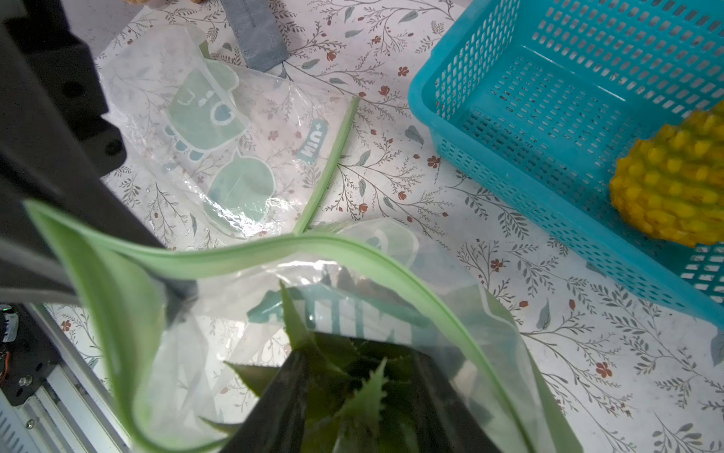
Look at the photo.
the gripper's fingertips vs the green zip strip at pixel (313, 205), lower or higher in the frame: lower
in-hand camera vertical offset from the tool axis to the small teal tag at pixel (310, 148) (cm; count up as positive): 1.2
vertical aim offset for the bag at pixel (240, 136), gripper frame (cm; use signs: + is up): 2.5
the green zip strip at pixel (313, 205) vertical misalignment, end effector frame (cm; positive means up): -4.6
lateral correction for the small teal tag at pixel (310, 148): left
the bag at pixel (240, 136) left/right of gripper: left
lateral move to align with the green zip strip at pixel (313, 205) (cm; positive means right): -6.5
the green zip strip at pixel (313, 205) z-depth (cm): 34.4
